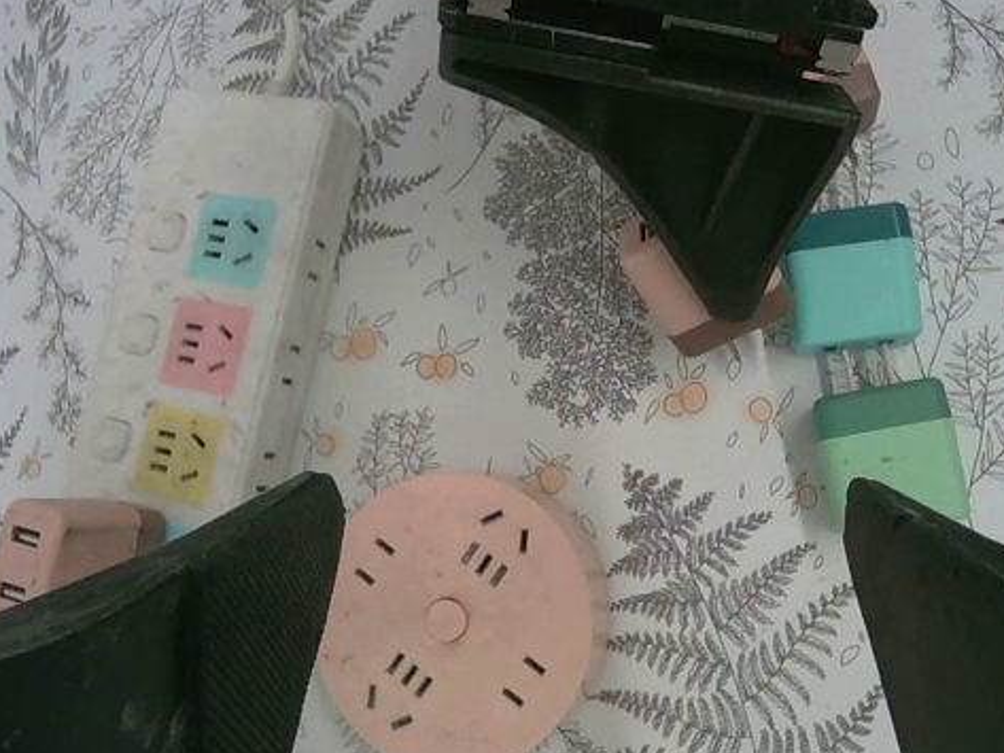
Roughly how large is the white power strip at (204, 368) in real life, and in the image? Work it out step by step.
Real span ≈ 16.7 cm
Opposite edges: (167, 518), (272, 97)
Span in the image = √((272 − 167)² + (518 − 97)²) = 434 px
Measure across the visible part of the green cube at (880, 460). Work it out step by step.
Real span ≈ 4.2 cm
Opposite edges: (823, 471), (959, 445)
Span in the image = √((959 − 823)² + (471 − 445)²) = 138 px
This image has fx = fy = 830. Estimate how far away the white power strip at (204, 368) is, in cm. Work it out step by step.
Depth = focal length × real span / span in the image = 830 × 16.7 / 434 = 31.9 cm
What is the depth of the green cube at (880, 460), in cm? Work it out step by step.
Depth = focal length × real span / span in the image = 830 × 4.2 / 138 = 25.3 cm
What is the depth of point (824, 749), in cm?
27.5
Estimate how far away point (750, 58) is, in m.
0.193
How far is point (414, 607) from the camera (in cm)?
28.3
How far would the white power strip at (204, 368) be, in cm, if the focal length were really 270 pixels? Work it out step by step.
Depth = focal length × real span / span in the image = 270 × 16.7 / 434 = 10.4 cm
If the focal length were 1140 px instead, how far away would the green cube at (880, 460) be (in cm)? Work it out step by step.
Depth = focal length × real span / span in the image = 1140 × 4.2 / 138 = 34.7 cm
